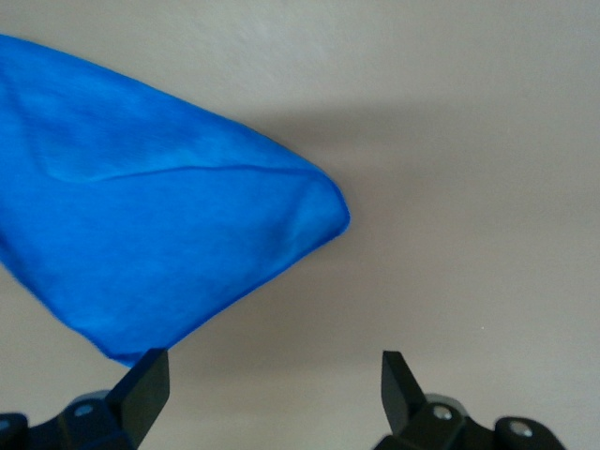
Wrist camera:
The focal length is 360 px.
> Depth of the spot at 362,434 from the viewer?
about 0.438 meters
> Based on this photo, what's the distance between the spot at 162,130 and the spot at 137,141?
about 0.023 meters
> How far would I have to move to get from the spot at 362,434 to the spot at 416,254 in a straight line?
about 0.245 meters
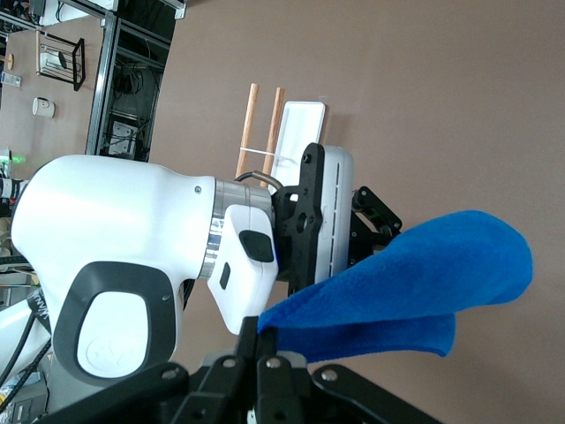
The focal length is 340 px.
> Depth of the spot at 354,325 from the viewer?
about 0.180 meters
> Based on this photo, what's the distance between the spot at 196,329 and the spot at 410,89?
about 0.786 meters
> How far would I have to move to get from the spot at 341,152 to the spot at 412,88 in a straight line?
about 0.408 meters
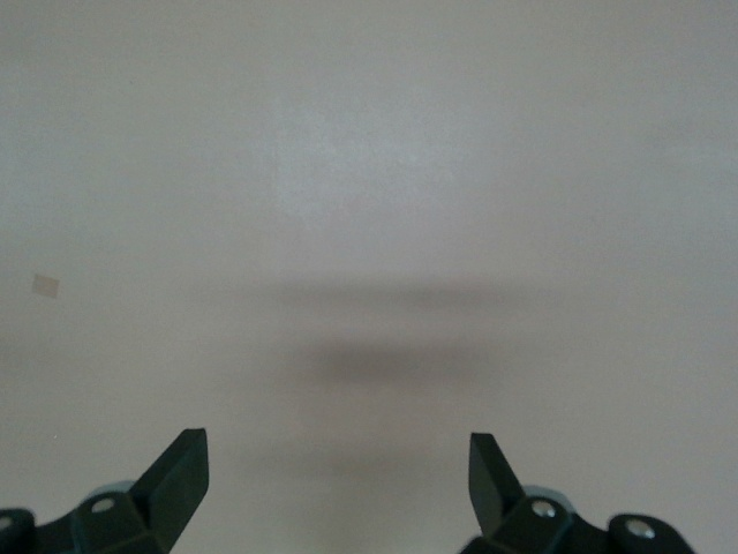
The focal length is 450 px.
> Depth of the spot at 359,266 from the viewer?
about 0.530 meters
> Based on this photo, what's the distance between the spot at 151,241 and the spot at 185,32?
about 0.238 meters
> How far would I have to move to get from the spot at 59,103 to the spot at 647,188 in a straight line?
about 0.685 meters
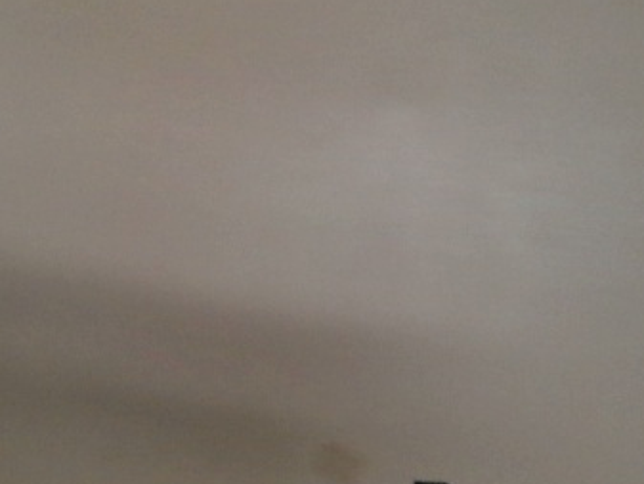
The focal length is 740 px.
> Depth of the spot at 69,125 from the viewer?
about 0.531 meters
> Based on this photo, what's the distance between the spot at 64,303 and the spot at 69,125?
about 0.132 meters
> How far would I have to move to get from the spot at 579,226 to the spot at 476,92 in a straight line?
about 0.116 meters
